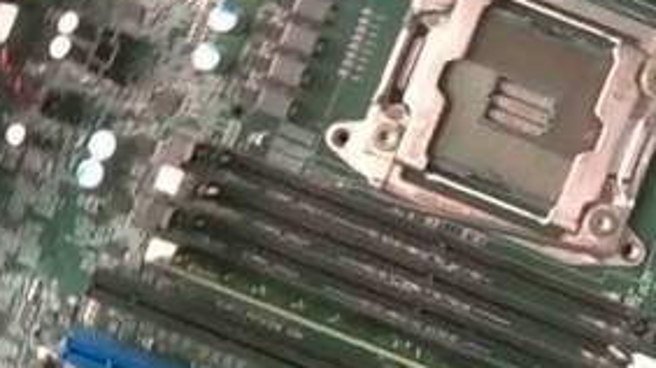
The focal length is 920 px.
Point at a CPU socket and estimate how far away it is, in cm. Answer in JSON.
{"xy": [524, 101], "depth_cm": 27.9}
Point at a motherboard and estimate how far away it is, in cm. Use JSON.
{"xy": [426, 129], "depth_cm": 27.2}
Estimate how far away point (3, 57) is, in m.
0.261
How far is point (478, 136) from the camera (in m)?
0.276
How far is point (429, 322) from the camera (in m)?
0.277
